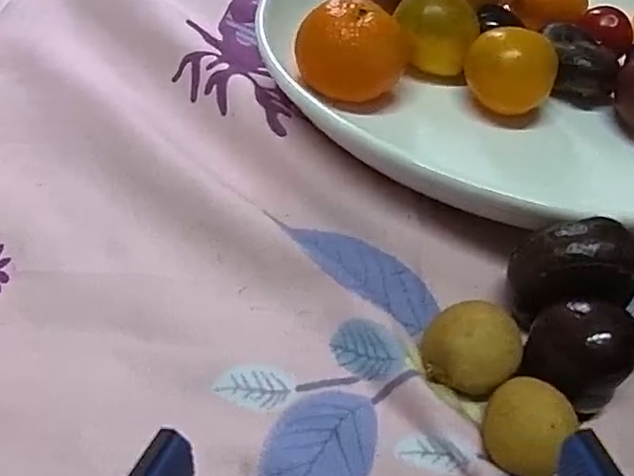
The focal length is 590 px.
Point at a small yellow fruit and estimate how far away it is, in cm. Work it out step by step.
Pixel: (529, 421)
Edges: (506, 471), (547, 384)
Apparent size = sqrt((547 - 506)^2 + (471 - 384)^2) = 96 px
Physical size: about 2.5 cm
Distance = focal length * physical size / apparent size = 590 * 2.5 / 96 = 15.4 cm
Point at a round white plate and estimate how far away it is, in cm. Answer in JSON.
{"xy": [566, 162], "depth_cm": 23.1}
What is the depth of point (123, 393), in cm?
16.2
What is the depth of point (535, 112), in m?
0.251
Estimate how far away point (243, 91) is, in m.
0.235
